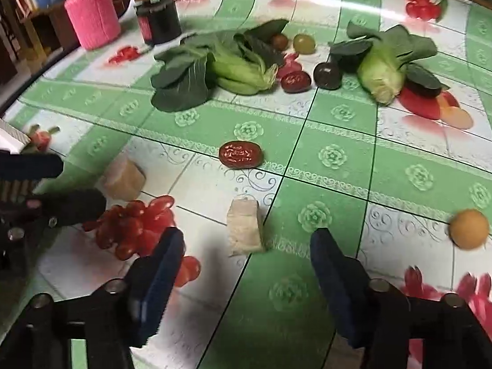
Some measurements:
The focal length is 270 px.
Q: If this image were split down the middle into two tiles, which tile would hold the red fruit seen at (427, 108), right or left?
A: right
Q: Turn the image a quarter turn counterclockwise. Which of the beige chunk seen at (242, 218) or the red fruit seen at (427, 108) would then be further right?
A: the beige chunk
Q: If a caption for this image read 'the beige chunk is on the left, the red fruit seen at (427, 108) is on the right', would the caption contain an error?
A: no
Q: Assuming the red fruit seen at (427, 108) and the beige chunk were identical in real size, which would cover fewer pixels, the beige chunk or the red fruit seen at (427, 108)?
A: the red fruit
